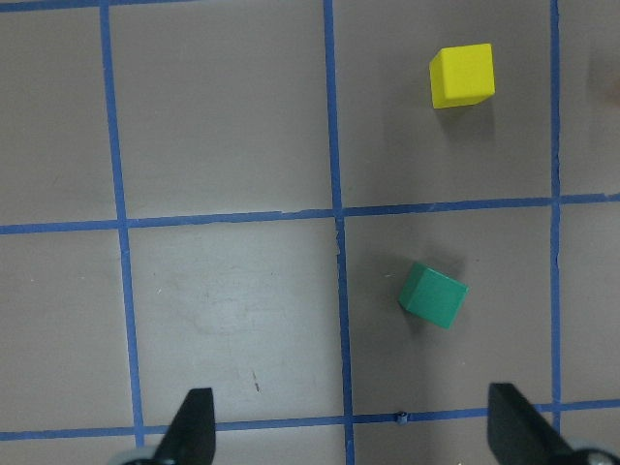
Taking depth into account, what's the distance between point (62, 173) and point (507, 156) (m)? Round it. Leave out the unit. 0.48
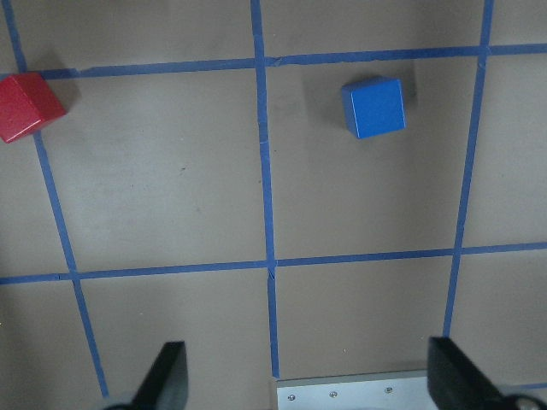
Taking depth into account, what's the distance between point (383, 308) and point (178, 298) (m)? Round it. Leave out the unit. 0.27
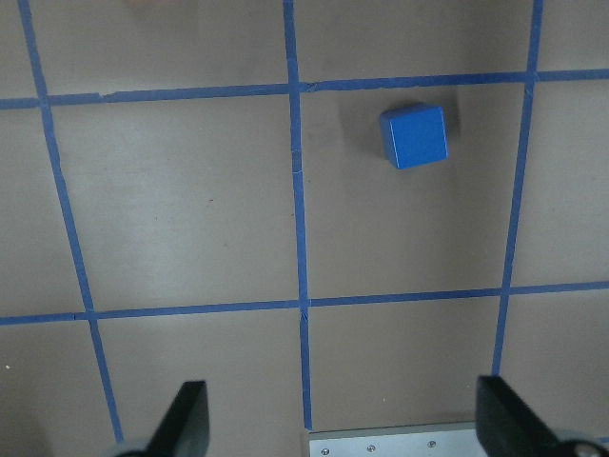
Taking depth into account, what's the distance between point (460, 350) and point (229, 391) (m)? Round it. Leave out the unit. 0.29
